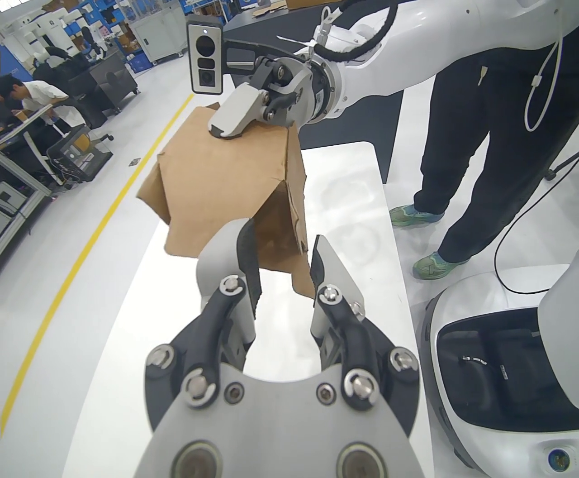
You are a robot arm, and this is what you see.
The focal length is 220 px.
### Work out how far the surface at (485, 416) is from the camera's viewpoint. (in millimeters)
508 mm

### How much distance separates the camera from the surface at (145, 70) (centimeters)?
444.2 cm

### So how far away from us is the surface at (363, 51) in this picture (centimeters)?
16.3 cm

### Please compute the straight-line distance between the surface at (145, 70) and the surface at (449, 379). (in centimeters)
663.1 cm

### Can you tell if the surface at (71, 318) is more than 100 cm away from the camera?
Yes

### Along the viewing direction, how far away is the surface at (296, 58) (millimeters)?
212 mm

